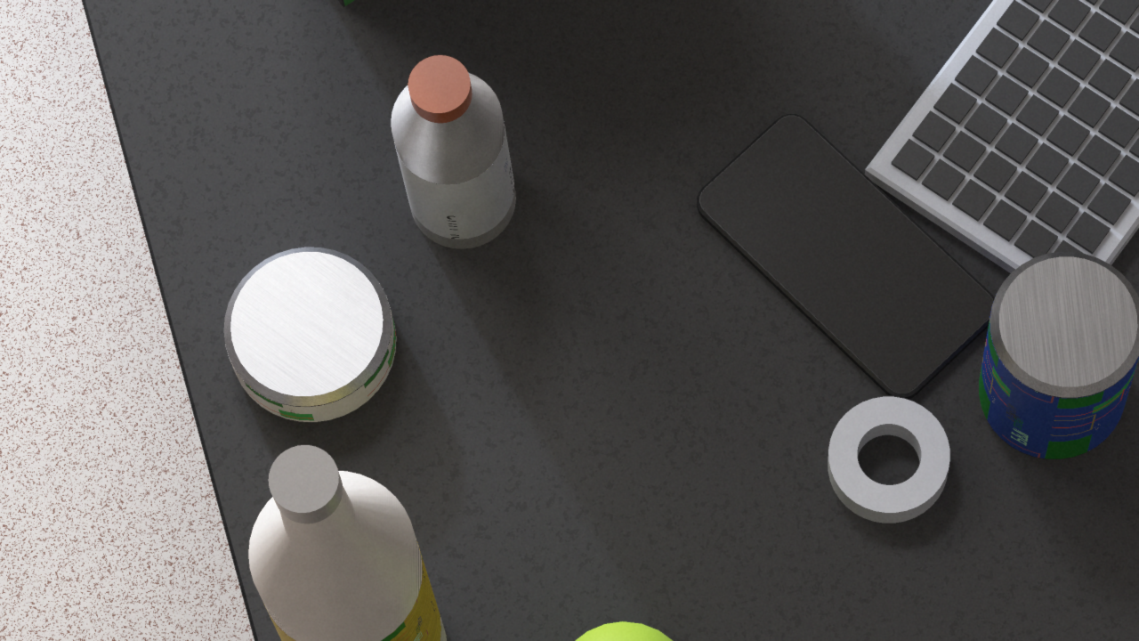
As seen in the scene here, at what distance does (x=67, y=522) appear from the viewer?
8.798 feet

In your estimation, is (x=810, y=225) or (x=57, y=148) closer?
(x=810, y=225)

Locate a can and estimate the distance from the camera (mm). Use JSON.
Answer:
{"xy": [1060, 354], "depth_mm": 1832}

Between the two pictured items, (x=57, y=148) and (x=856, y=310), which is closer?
(x=856, y=310)

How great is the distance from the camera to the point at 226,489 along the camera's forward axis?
1945mm

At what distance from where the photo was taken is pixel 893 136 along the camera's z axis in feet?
6.481

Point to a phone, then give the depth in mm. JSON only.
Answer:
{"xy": [846, 256], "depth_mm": 1961}

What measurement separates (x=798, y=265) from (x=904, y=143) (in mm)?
84

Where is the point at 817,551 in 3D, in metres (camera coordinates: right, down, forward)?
(0.124, 0.115, 1.920)

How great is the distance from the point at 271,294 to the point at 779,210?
0.863 ft

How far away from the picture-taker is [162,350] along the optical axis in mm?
2720

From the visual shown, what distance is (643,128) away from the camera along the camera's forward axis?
1.998 m

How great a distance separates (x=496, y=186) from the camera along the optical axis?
192.4 centimetres

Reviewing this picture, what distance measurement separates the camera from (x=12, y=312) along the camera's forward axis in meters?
2.734

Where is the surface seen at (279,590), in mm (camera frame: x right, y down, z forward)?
(-129, 121, 1717)

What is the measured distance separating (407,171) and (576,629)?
9.55 inches

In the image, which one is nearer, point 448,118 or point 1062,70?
point 448,118

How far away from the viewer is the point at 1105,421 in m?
1.890

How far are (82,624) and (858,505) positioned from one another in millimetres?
897
